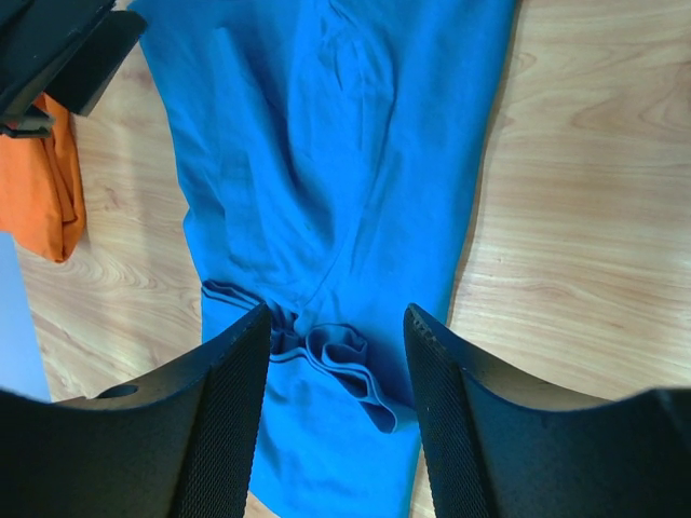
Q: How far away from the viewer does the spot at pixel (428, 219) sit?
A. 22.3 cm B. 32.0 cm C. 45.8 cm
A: A
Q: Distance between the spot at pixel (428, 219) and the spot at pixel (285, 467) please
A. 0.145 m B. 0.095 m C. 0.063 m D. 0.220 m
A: D
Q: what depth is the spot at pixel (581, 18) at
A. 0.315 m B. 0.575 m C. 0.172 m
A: C
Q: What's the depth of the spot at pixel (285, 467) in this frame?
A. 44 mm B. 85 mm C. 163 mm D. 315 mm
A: D
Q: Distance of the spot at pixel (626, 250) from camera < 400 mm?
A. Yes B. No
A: A
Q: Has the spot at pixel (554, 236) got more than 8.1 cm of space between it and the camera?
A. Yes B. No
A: A
